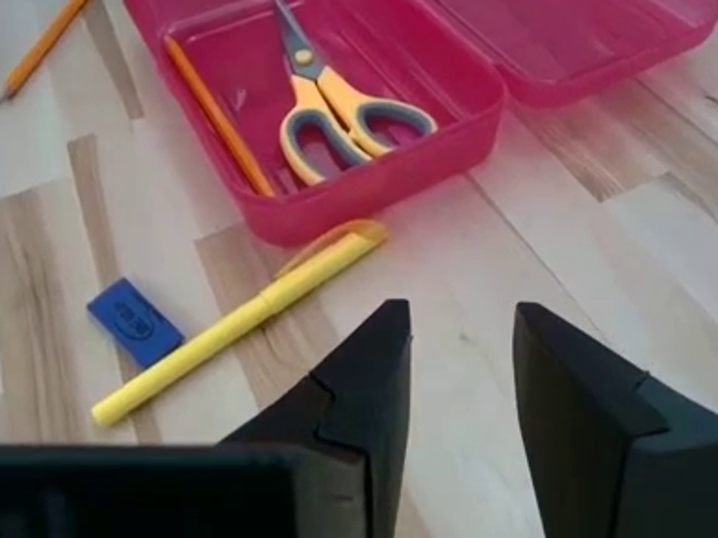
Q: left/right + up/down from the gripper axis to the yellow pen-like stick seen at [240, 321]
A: 75 millimetres to the left / 67 millimetres down.
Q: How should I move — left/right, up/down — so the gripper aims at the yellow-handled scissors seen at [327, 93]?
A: 50 millimetres to the left / 7 millimetres up.
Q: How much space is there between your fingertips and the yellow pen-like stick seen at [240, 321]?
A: 155 millimetres.
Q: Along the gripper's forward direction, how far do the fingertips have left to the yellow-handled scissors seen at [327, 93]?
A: 231 millimetres.
